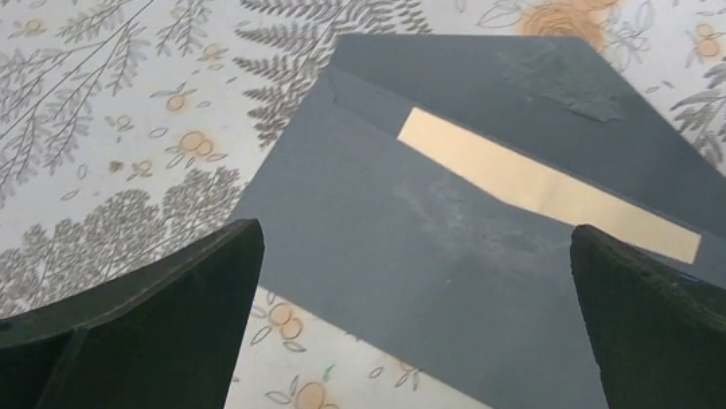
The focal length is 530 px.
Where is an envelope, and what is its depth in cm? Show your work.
Pixel: (422, 190)
Endpoints: (422, 367), (595, 52)
Size in the image = √((595 - 422)² + (367 - 52)²) = 359 px
Physical size ≈ 16.0 cm
Depth = focal length × physical size / size in the image = 530 × 16.0 / 359 = 23.6 cm
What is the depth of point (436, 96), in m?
0.263
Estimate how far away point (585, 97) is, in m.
0.246
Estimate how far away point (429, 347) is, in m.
0.220
